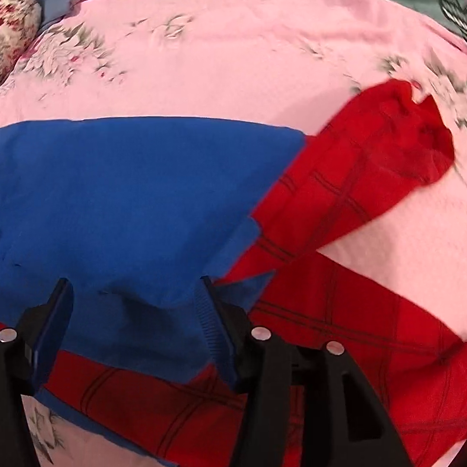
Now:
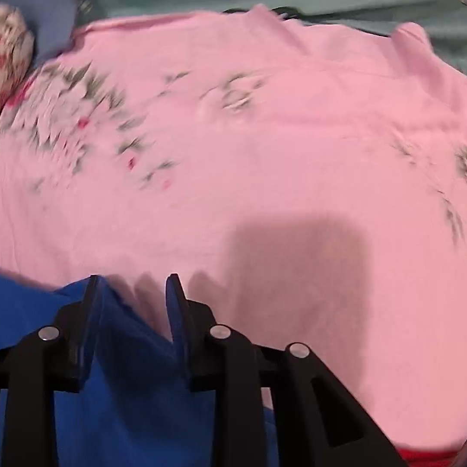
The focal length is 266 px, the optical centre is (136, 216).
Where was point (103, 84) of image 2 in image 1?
[90, 34]
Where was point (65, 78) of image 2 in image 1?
[64, 33]
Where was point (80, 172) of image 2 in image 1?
[69, 84]
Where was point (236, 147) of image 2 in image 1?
[169, 57]
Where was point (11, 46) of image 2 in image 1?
[23, 14]
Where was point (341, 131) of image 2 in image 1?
[251, 41]
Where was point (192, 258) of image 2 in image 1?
[128, 112]
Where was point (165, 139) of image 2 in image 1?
[125, 59]
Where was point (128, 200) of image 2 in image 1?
[97, 92]
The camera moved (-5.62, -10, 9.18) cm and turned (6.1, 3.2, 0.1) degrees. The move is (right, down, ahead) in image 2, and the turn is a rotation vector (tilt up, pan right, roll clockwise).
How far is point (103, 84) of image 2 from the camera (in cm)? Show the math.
Match in image 1: (90, 34)
Lens distortion: too large to triangulate
Estimated depth ≈ 29.1 cm
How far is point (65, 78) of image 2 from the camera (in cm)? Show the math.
Match in image 1: (64, 33)
Lens distortion: too large to triangulate
Estimated depth ≈ 33.5 cm
